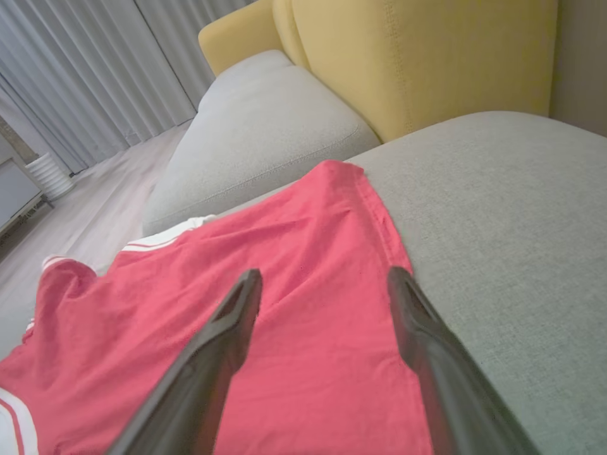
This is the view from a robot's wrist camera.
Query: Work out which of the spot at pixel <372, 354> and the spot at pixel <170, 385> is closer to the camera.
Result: The spot at pixel <170, 385> is nearer the lens.
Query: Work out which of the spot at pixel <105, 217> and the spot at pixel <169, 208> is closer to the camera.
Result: The spot at pixel <169, 208> is nearer the lens.
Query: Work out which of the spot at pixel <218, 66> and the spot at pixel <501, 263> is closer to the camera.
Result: The spot at pixel <501, 263> is nearer the lens.
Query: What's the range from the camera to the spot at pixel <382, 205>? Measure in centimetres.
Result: 31.1 cm from the camera.
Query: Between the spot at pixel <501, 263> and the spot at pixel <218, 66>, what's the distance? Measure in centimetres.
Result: It comes to 293.7 cm.
